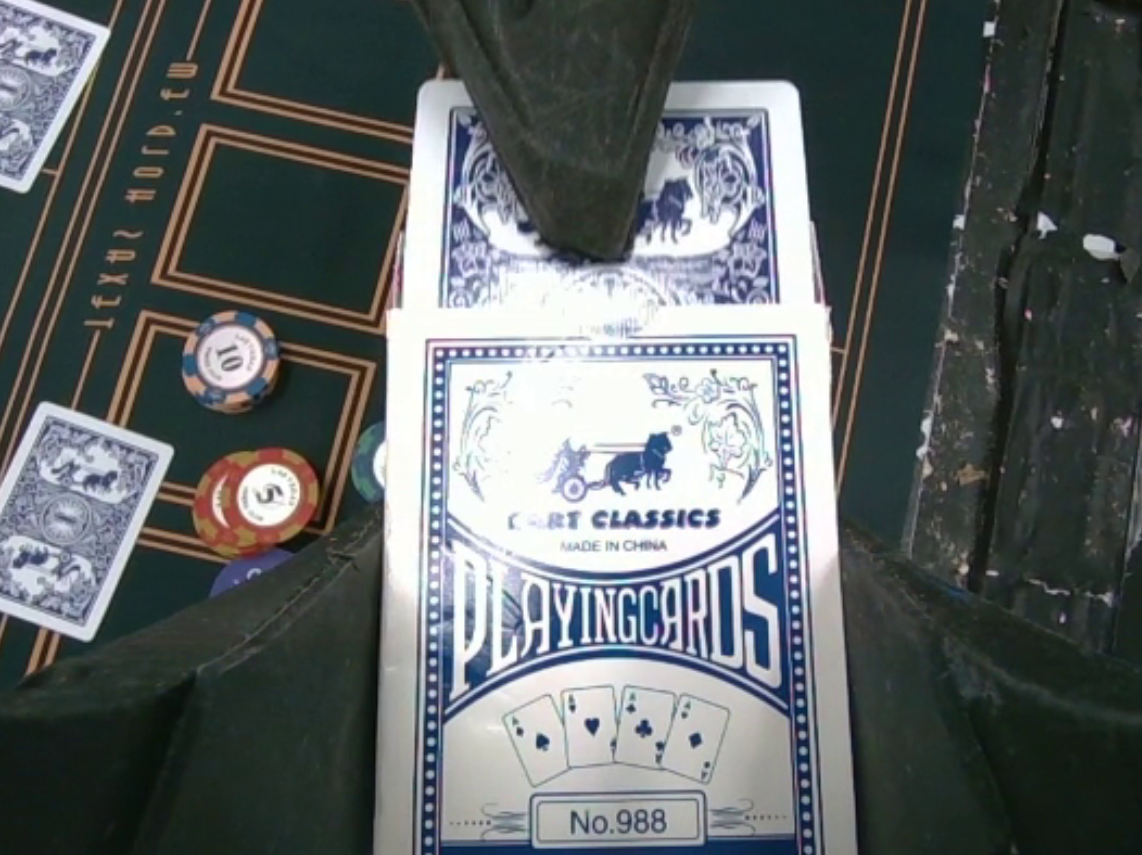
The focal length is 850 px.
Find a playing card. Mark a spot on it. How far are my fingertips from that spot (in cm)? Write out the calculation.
Where the fingertips would meet: at (611, 523), depth ≈ 14.9 cm
Playing card: at (57, 537), depth ≈ 36.0 cm
Ahead = object depth - fingertip depth = 36.0 - 14.9 = 21.1 cm
Right of the fingertips ≈ -24.0 cm
Down from the fingertips ≈ 3.2 cm
Straight-line distance = √(ahead² + right² + down²) = √(21.1² + (-24.0)² + 3.2²) = 32.1 cm
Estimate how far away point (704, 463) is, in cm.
12.1
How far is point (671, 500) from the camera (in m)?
0.120
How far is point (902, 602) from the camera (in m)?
0.098
